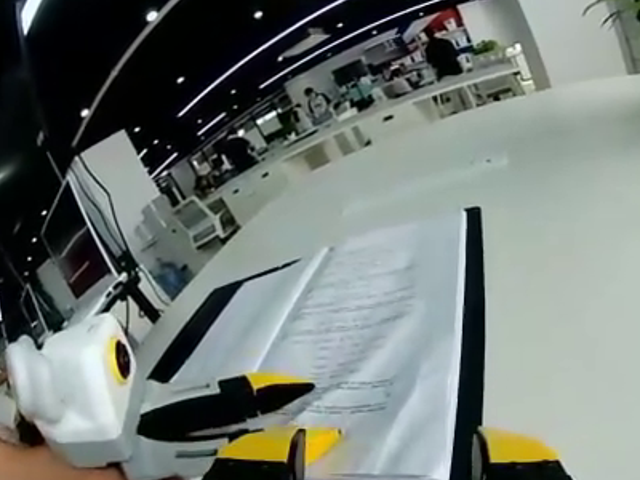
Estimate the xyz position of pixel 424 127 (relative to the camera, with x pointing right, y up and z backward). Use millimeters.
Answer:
(310, 358, -974)

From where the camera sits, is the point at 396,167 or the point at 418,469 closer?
the point at 418,469

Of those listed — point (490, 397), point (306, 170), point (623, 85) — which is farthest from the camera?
point (306, 170)

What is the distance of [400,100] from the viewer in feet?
8.853

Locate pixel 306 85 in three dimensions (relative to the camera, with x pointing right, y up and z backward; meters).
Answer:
(-0.345, 2.856, -5.806)

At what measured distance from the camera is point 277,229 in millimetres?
741

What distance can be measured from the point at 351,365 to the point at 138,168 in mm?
5029

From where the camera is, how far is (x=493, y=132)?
60.4 cm

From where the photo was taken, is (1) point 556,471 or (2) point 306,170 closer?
(1) point 556,471

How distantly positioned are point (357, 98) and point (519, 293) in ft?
19.588

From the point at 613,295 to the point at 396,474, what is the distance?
0.180m

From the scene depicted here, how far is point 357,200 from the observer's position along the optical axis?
0.618m

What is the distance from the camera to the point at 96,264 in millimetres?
615

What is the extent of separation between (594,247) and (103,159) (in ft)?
16.453

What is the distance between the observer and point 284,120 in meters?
5.753

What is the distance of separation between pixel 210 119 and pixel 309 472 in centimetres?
617.2

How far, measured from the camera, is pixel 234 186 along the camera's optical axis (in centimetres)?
312.3

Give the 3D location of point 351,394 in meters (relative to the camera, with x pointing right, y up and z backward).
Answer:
(0.018, -0.100, -0.204)

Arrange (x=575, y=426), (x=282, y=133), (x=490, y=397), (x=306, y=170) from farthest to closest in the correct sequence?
1. (x=282, y=133)
2. (x=306, y=170)
3. (x=490, y=397)
4. (x=575, y=426)

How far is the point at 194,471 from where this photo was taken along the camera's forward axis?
145mm

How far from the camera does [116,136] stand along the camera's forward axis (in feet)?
13.550

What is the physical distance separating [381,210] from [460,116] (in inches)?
23.89

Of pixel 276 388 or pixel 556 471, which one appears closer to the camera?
pixel 556 471
